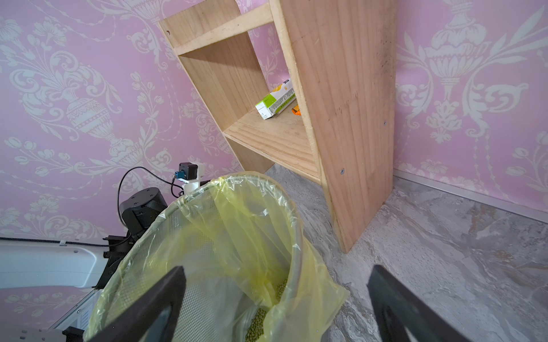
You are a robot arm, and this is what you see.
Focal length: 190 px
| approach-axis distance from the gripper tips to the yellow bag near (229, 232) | 18.4cm |
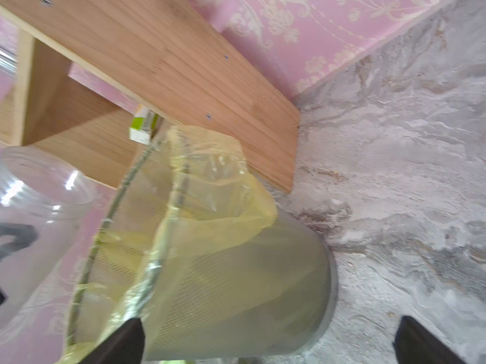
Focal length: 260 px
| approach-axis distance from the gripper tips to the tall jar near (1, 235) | 7.2cm |
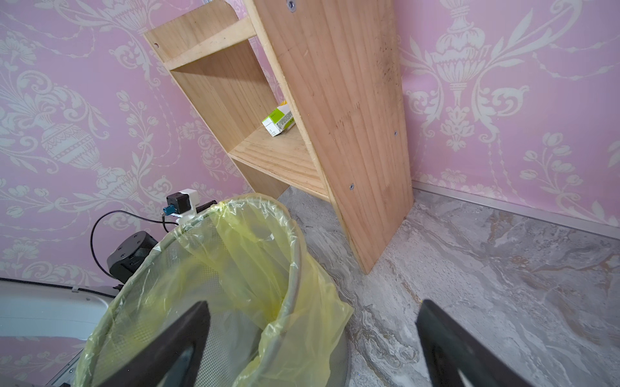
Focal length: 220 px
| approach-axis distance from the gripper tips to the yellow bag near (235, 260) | 19.4cm |
